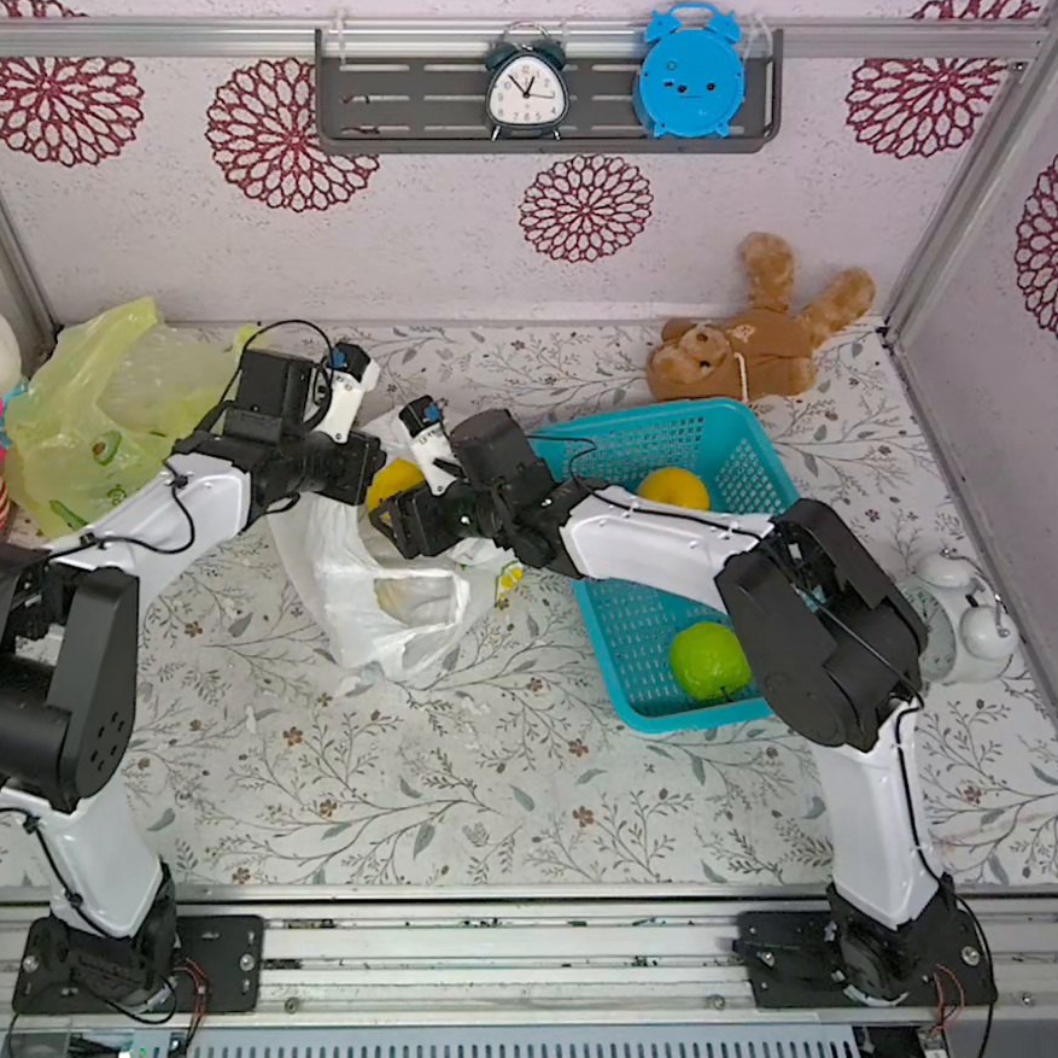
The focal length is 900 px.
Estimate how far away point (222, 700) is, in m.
0.91
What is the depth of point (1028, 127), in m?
1.01
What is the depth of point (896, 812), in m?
0.60
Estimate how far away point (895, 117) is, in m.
1.05
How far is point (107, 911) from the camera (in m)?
0.61
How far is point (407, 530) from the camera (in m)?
0.88
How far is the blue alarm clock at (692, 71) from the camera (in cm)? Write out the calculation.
Edges: (638, 71), (746, 71)
Real span ≈ 10.8 cm
Span in pixels = 746 - 638 = 108 px
Distance = focal length × real span / span in pixels = 900 × 10.8 / 108 = 90.0 cm
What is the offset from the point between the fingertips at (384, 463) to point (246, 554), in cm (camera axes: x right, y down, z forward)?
-15.9, 10.6, 6.9
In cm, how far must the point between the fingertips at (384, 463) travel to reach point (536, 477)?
21.1
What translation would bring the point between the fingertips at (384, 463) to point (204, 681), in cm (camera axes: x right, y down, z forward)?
-18.3, 22.1, -2.5
